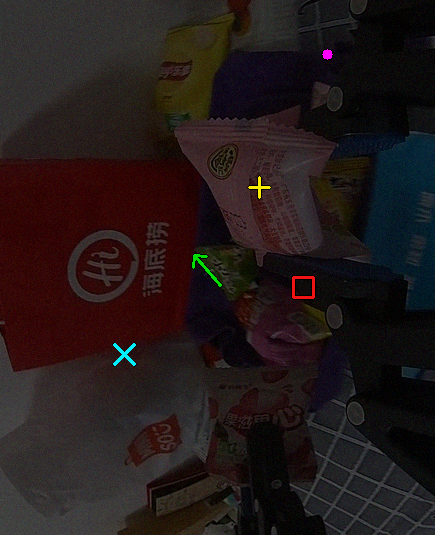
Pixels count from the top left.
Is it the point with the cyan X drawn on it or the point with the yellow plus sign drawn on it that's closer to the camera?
point with the yellow plus sign drawn on it
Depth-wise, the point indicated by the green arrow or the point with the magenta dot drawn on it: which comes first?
point with the magenta dot drawn on it
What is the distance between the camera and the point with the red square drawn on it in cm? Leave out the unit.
10
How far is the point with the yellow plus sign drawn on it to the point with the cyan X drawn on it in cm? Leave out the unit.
41
